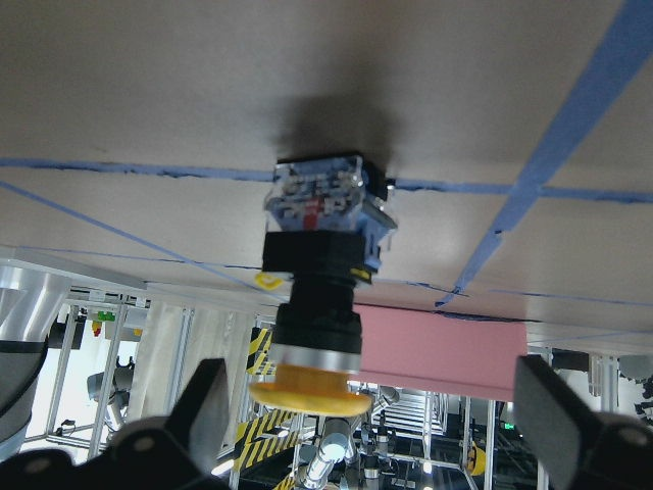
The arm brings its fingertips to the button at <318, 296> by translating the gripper 1.7 cm to the left, 2.2 cm up and 0.1 cm back.
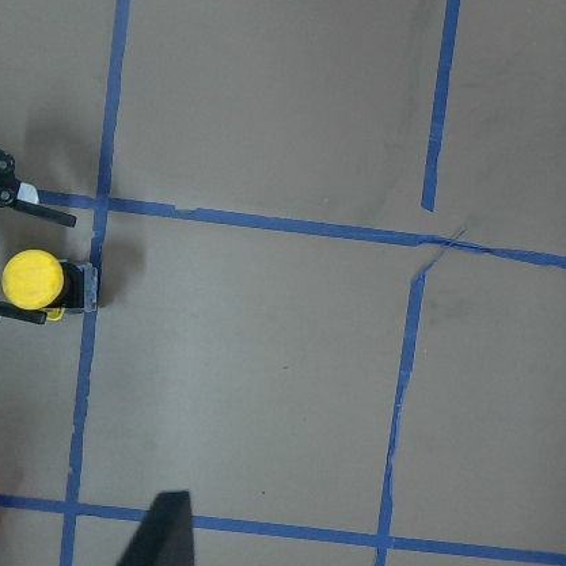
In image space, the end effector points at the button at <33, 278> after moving up.
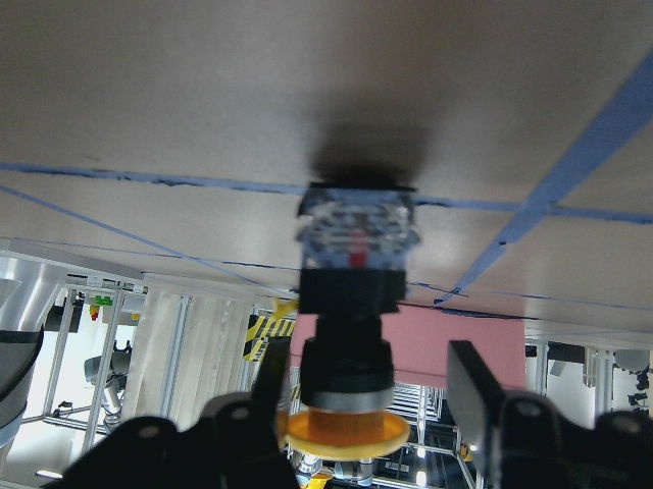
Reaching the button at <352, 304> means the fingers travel 0.6 cm to the left, 2.2 cm up and 0.9 cm back.
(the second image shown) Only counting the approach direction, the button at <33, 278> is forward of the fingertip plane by 24.3 cm.
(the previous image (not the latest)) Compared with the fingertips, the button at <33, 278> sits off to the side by 20.5 cm to the left.
